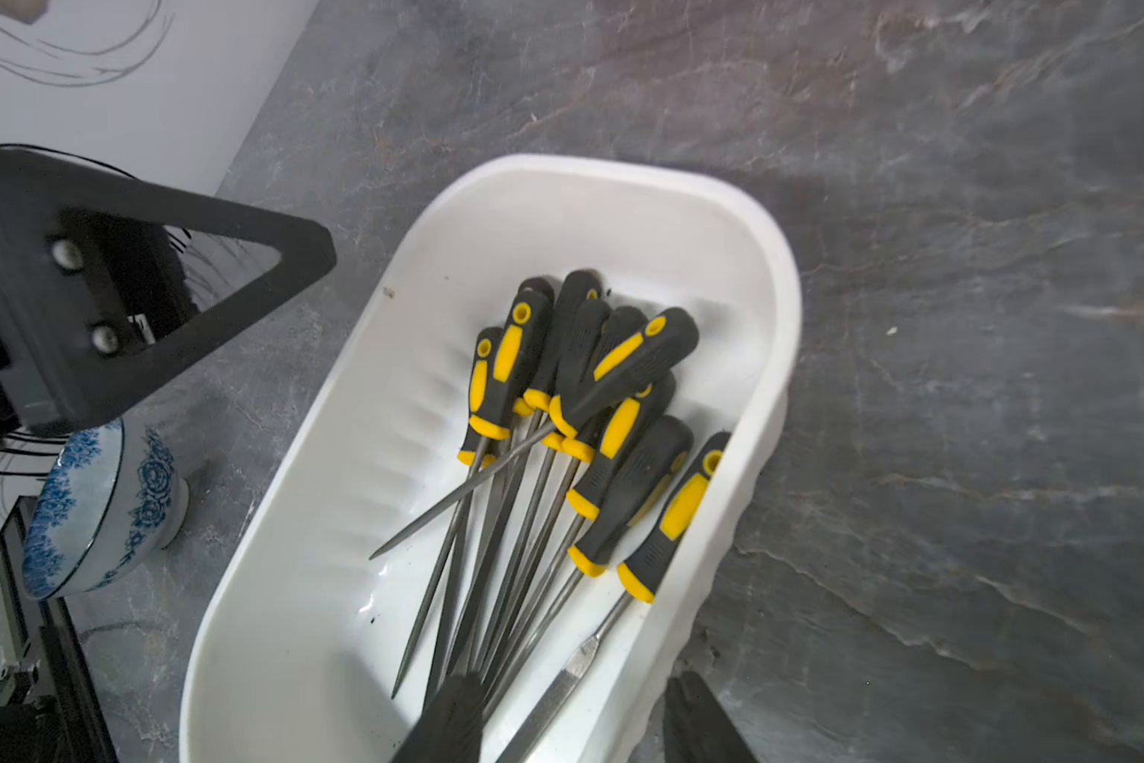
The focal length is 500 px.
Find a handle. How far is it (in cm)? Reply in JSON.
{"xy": [642, 570], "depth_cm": 17.0}
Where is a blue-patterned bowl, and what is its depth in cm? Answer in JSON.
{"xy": [114, 492], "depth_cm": 29.9}
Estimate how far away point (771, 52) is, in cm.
22.8
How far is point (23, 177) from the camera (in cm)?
12.2
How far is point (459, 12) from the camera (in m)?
0.382
